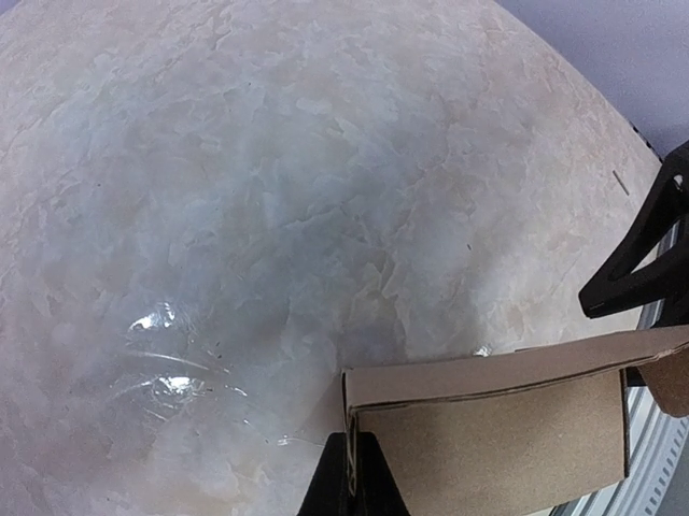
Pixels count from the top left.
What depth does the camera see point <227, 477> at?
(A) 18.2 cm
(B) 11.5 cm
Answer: A
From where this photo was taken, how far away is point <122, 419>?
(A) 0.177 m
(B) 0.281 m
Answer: A
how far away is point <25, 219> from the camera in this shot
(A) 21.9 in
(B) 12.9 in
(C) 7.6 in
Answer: C
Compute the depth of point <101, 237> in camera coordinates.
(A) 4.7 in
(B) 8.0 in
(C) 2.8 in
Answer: B
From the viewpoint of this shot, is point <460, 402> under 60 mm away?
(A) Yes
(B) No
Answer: B
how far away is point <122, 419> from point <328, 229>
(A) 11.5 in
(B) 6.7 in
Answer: B
